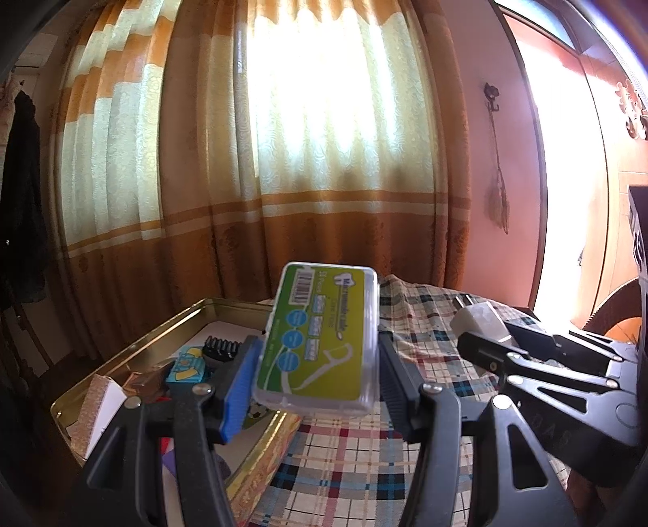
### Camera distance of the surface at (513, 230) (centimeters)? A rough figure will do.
It's 73 cm away.

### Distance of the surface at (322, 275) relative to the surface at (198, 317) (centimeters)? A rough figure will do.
Roughly 27 cm in a straight line.

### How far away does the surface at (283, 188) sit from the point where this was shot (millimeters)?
Its depth is about 685 mm.

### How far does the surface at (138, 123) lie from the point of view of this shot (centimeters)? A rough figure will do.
Roughly 61 cm from the viewpoint.

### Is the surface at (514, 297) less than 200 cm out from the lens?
Yes.

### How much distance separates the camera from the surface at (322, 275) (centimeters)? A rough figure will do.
Approximately 13 cm.

